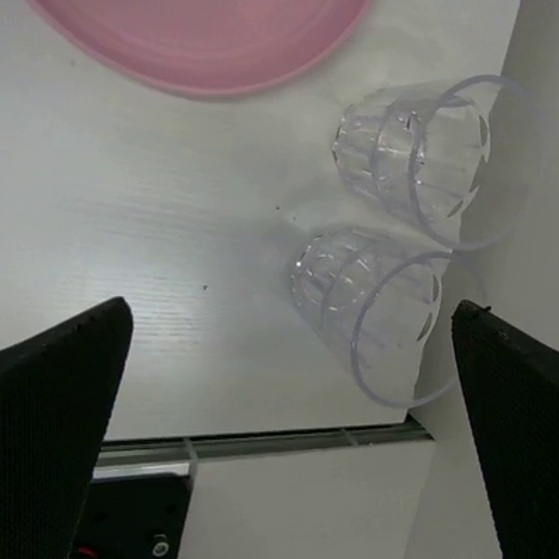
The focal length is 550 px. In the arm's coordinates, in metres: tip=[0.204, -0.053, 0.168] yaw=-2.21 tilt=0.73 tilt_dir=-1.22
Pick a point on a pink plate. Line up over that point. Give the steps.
Pink plate: at (204, 0)
Where the gripper would land: (166, 200)
Error right in the image ~ 0.024 m
Error up in the image ~ 0.097 m
Image right, in the arm's axes = (cos(yaw), sin(yaw)) = (cos(-2.21), sin(-2.21)) = (-0.597, -0.803)
Image up, in the arm's axes = (-sin(yaw), cos(yaw)) = (0.803, -0.597)
Move = error right * image right + error up * image up = 0.024 * (-0.597, -0.803) + 0.097 * (0.803, -0.597) = (0.064, -0.077) m
Target = tip + move = (0.204, -0.053) + (0.064, -0.077) = (0.268, -0.130) m
Length of the move = sqrt(0.064**2 + (-0.077)**2) = 0.100 m
Lined up before moving (within 0.02 m)? 0.100 >= 0.02, so no
